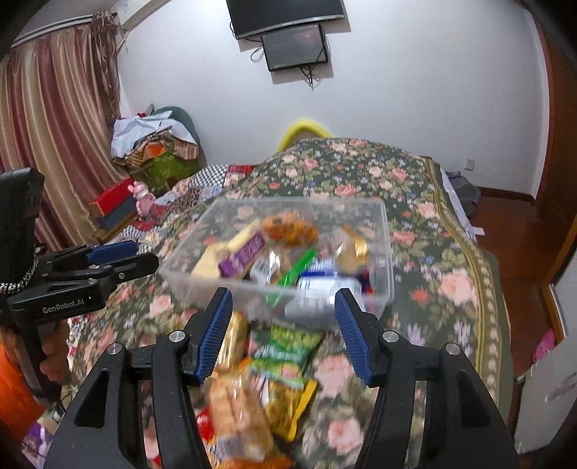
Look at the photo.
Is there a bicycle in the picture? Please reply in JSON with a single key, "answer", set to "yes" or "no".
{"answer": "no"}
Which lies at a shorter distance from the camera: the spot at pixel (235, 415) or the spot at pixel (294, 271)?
The spot at pixel (235, 415).
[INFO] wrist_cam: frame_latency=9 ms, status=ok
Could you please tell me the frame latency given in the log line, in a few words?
9 ms
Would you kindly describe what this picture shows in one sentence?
A black gripper reaches over a bed with a floral cover, where colourful packets lie in and in front of a clear plastic bin, with a white wall and a patterned curtain in the background.
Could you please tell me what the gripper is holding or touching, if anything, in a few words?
An orange-brown packet
